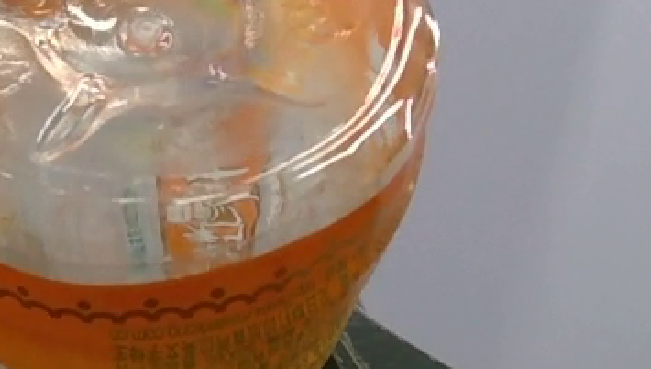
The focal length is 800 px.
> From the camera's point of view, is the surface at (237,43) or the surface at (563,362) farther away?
The surface at (563,362).
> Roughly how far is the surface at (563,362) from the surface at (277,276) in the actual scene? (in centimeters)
83.5 centimeters.
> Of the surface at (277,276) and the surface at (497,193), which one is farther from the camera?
The surface at (497,193).
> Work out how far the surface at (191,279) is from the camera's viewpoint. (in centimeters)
6.9 centimeters.
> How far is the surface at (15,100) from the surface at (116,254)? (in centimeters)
1.9 centimeters.
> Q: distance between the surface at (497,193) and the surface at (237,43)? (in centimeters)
85.0 centimeters.
